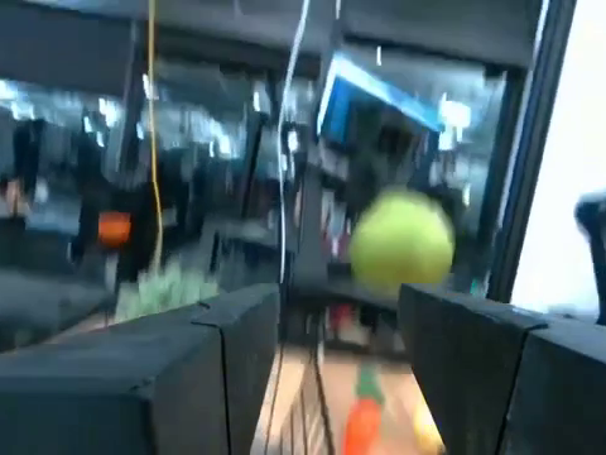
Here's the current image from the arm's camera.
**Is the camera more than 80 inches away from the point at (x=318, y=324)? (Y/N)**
N.

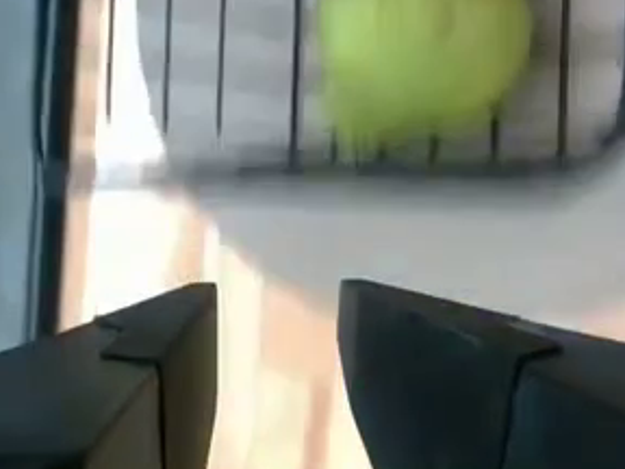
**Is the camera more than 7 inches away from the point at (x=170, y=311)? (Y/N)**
N.

